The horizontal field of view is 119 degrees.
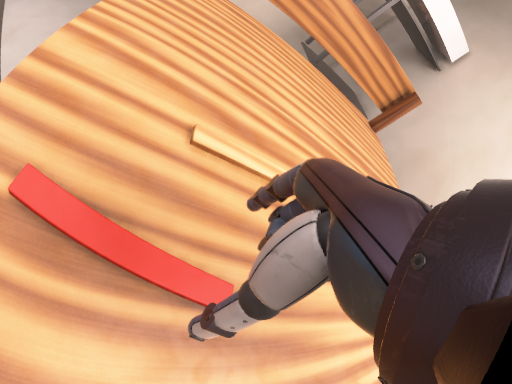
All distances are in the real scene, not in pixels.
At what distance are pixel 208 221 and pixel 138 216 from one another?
0.247ft

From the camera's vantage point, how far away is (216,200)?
0.27m

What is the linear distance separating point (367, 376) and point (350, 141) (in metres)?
0.65

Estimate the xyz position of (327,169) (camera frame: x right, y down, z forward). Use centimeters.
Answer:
(2.9, -0.9, 9.6)

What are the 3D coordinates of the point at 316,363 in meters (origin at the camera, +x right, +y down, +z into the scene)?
(0.077, 0.218, 0.255)

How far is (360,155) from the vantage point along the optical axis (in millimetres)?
742

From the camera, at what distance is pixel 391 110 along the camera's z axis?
104.0 centimetres

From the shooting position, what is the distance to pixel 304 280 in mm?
75

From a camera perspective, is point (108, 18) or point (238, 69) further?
point (238, 69)

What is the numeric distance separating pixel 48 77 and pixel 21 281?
210mm

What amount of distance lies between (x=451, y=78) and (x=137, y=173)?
6.155 feet

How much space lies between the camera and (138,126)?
0.24 metres

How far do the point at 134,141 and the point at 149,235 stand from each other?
10.1cm

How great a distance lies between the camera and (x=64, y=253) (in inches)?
5.72

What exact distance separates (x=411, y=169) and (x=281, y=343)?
144.5 centimetres

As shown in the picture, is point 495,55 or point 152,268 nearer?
point 152,268

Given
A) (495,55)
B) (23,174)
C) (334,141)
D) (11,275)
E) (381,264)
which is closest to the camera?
(381,264)

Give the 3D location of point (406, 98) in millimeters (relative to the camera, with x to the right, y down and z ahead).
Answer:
(728, -452, 982)

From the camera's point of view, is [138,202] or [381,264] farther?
[138,202]

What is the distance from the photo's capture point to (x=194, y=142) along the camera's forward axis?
0.28 metres

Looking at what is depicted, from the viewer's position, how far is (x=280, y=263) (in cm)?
7.8

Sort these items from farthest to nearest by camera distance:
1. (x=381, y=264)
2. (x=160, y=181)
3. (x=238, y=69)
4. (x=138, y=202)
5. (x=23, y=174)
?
(x=238, y=69) → (x=160, y=181) → (x=138, y=202) → (x=23, y=174) → (x=381, y=264)

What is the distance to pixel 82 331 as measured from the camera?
12.9 centimetres
